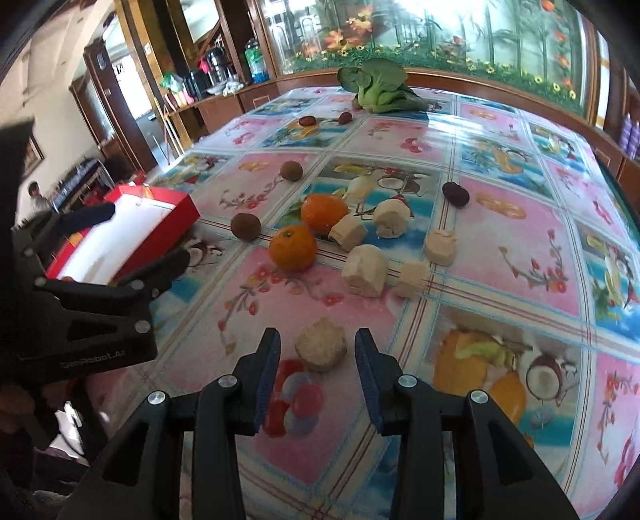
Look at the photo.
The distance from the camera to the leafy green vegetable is 31 centimeters.
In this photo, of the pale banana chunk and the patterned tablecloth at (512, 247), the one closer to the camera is the pale banana chunk.
